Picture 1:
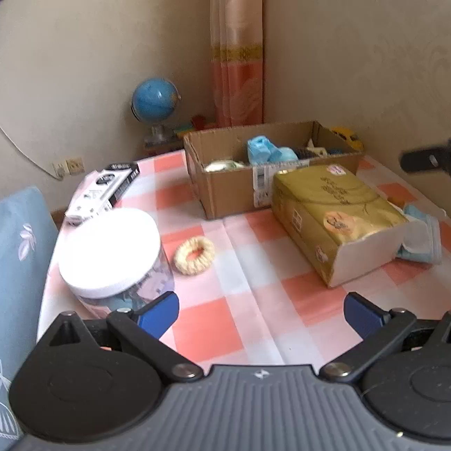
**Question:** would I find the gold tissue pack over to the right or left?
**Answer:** right

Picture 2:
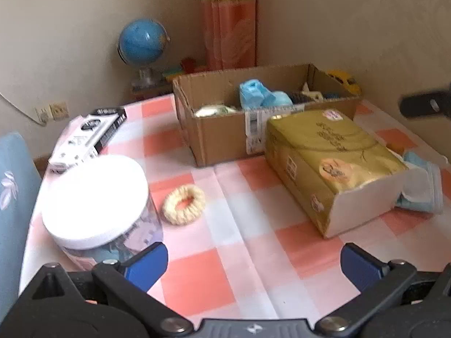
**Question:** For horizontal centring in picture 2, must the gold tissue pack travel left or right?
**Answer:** left

